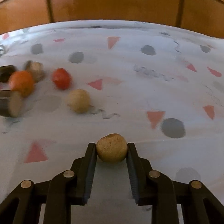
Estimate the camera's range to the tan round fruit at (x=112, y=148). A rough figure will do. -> I'd say 11 cm.
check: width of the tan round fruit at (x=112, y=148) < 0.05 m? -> Yes
